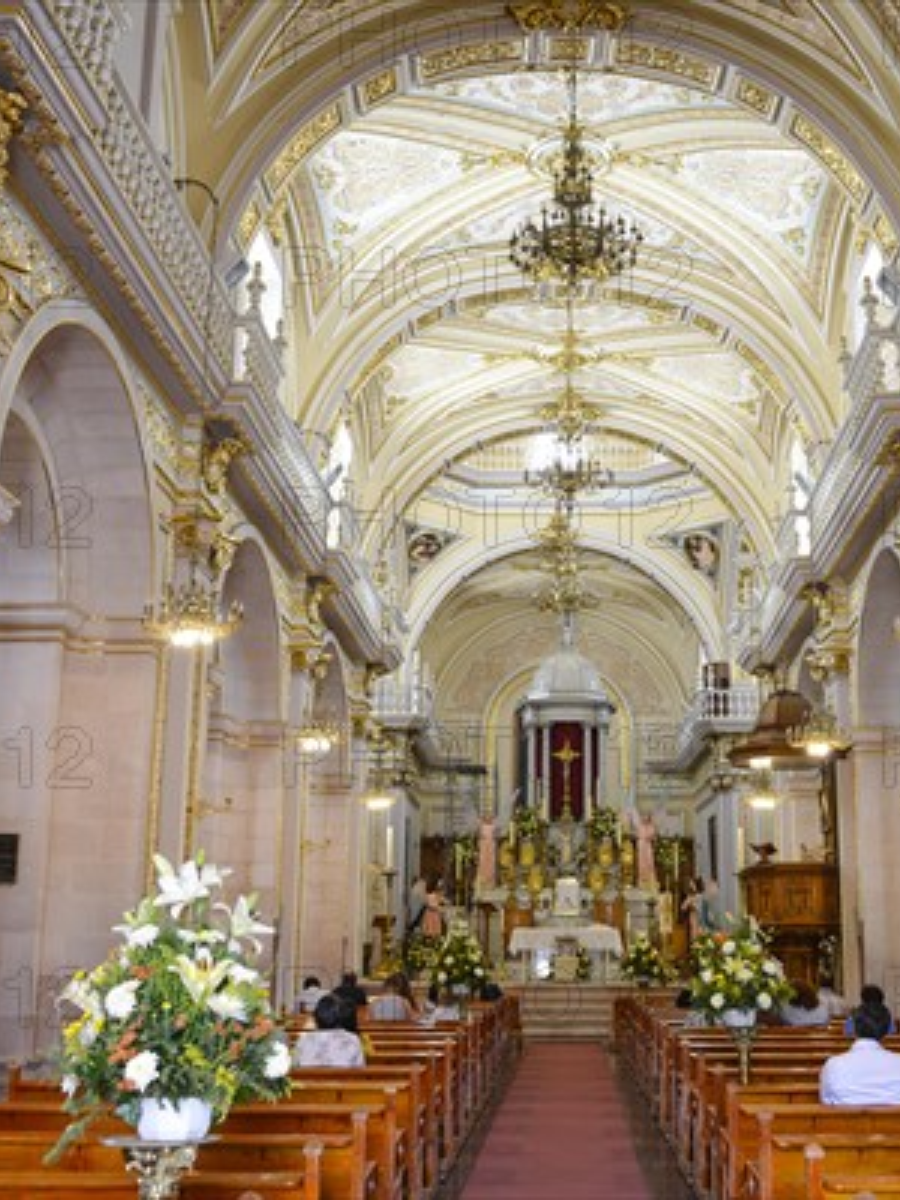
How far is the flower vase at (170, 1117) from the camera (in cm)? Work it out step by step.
Endpoints: (135, 1120), (213, 1120)
Physical span: about 21.6 cm
Apparent span = 213 - 135 = 78 px
Focal length: about 1490 px
Depth = focal length * physical span / apparent span = 1490 * 21.6 / 78 = 412.6 cm
